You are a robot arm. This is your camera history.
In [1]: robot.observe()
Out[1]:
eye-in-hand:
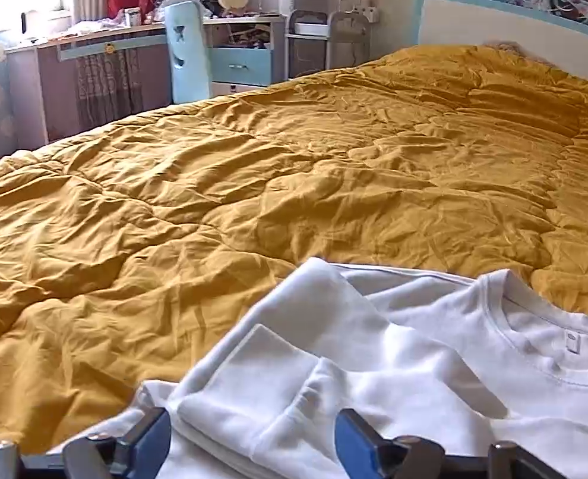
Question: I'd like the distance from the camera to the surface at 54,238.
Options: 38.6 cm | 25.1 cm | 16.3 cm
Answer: 38.6 cm

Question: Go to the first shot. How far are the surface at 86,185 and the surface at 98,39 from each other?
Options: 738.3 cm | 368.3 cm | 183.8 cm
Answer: 183.8 cm

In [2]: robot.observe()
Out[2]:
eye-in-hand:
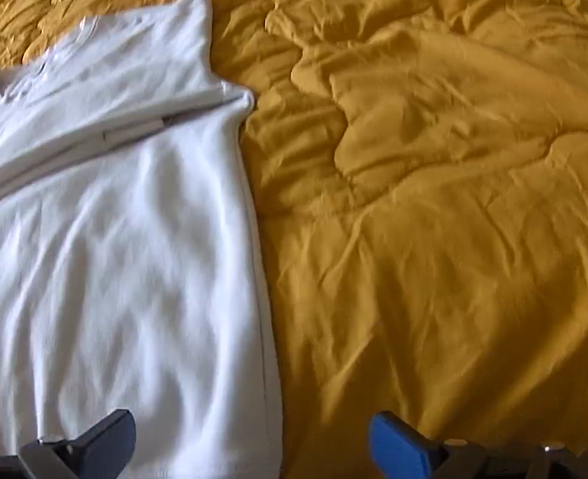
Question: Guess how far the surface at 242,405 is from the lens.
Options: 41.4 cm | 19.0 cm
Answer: 19.0 cm

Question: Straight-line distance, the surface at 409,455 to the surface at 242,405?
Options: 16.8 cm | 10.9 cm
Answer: 10.9 cm

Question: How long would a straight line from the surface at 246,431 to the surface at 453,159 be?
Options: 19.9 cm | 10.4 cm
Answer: 19.9 cm

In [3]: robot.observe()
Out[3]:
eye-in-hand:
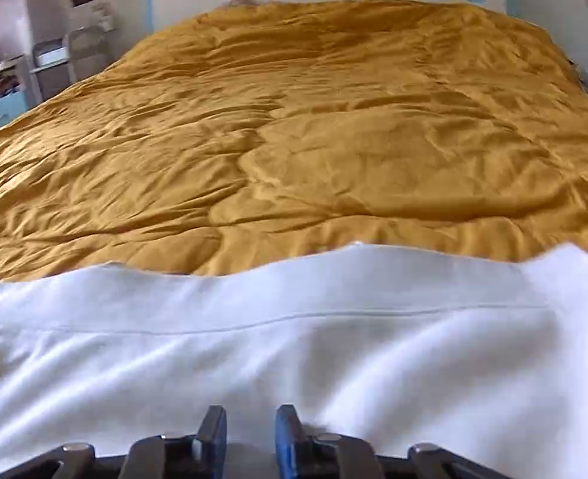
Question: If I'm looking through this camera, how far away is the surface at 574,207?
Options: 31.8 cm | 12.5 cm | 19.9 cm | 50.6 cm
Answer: 31.8 cm

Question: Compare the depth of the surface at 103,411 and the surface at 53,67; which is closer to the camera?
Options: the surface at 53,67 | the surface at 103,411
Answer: the surface at 103,411

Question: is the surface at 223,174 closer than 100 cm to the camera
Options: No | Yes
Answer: Yes

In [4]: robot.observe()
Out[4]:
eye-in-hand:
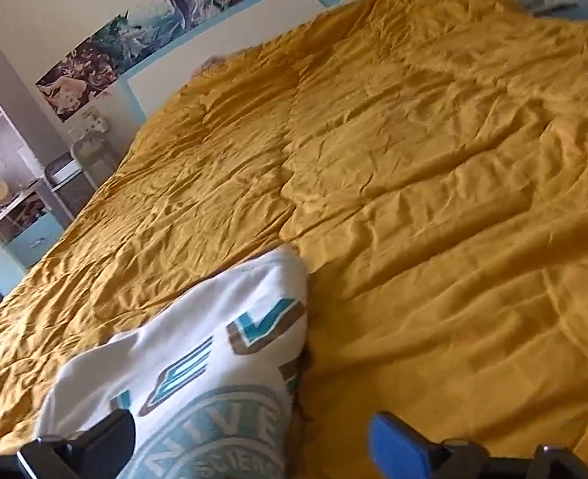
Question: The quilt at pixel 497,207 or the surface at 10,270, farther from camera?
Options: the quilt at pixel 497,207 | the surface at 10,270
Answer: the surface at 10,270

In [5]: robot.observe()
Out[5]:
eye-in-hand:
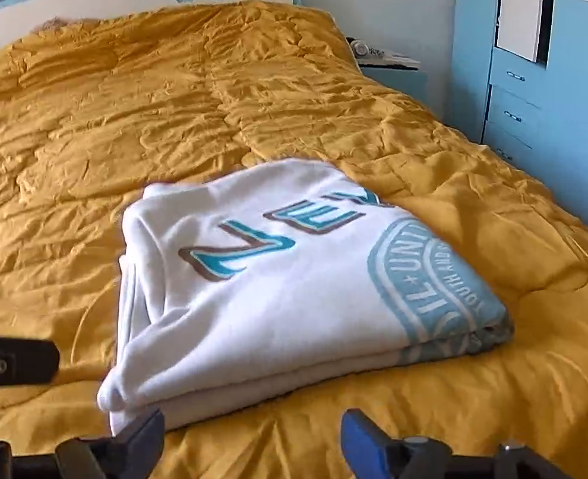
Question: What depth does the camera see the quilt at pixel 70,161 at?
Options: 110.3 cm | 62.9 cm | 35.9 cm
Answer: 62.9 cm

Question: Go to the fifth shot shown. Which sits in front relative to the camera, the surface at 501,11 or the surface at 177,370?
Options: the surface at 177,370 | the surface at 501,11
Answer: the surface at 177,370

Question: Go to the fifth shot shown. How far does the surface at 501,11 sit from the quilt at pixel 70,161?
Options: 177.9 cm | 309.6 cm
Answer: 177.9 cm

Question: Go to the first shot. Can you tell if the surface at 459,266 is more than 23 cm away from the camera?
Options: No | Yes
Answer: Yes

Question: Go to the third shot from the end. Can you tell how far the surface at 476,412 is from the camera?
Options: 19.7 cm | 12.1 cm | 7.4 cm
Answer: 12.1 cm

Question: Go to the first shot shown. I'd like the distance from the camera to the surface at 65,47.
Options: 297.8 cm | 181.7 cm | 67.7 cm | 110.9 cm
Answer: 181.7 cm

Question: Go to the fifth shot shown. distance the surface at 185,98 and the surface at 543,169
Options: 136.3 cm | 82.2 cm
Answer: 136.3 cm

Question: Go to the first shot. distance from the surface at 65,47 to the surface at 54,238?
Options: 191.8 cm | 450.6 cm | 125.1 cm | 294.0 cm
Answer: 191.8 cm

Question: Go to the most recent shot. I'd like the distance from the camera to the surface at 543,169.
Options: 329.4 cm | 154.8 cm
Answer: 154.8 cm

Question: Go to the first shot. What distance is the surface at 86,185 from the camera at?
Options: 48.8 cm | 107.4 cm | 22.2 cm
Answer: 48.8 cm

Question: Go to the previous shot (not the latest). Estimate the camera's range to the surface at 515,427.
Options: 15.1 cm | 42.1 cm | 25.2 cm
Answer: 15.1 cm

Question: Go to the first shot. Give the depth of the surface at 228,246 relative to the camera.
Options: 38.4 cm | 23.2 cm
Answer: 38.4 cm

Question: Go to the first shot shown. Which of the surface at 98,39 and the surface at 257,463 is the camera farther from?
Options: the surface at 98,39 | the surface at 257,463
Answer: the surface at 98,39

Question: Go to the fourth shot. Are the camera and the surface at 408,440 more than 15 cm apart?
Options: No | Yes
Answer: No

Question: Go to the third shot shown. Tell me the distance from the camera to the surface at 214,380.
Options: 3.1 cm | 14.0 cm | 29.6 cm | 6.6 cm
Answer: 14.0 cm

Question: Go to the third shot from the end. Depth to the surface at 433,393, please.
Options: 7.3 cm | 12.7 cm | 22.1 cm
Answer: 12.7 cm

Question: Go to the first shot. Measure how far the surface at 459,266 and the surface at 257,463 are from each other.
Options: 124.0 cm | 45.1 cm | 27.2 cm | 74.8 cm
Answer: 27.2 cm

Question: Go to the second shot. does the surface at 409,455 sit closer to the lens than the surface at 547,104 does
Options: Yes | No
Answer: Yes

